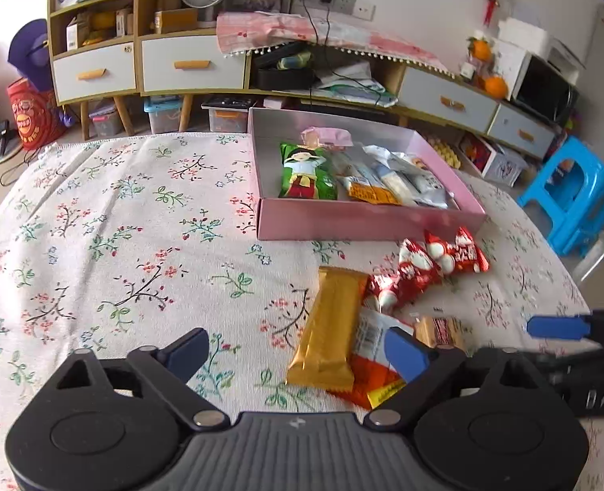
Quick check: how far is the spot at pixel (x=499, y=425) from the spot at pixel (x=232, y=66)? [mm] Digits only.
1037

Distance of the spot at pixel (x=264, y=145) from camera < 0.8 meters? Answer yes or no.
Yes.

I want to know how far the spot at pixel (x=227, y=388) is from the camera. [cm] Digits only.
16.4

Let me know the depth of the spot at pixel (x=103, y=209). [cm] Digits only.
24.6

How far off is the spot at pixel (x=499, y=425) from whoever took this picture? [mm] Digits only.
47

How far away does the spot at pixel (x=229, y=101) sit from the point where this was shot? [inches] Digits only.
37.1

